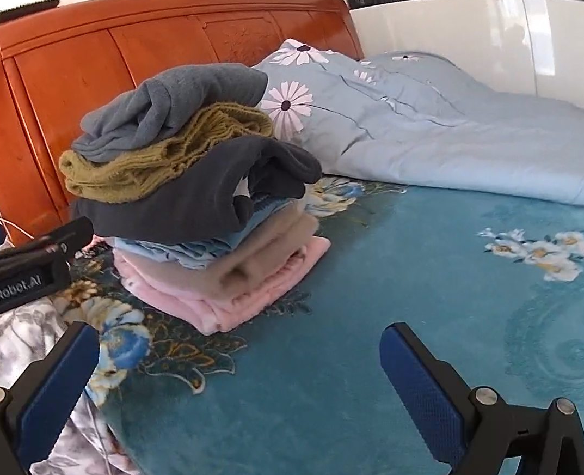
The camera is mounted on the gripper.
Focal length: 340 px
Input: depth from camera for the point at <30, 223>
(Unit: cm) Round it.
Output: Estimated at 56 cm.
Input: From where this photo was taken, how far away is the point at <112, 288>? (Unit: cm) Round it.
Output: Depth: 50 cm.
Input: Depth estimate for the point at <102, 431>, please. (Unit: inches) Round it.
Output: Approximately 13 in.
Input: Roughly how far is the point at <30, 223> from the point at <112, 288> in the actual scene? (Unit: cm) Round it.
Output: 29 cm or so.
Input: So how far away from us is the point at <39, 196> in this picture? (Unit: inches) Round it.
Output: It's 22 in away.
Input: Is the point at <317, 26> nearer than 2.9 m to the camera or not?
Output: yes
